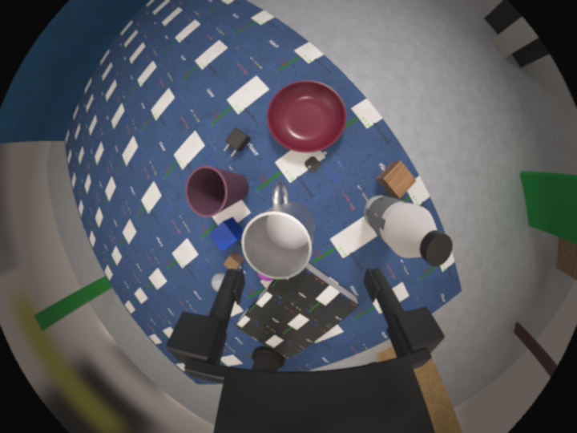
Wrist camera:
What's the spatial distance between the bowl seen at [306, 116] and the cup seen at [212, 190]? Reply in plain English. Measured in 3D, the distance from the bowl seen at [306, 116] to the cup seen at [212, 190] is 20.4 cm.
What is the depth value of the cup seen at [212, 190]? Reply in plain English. Measured from the camera, the cup seen at [212, 190] is 30.8 cm away.
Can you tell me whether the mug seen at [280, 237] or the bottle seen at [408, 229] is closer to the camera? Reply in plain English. Between the mug seen at [280, 237] and the bottle seen at [408, 229], the one closer to the camera is the bottle.
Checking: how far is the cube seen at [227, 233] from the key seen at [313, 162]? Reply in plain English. The Euclidean distance from the cube seen at [227, 233] to the key seen at [313, 162] measures 19.2 cm.
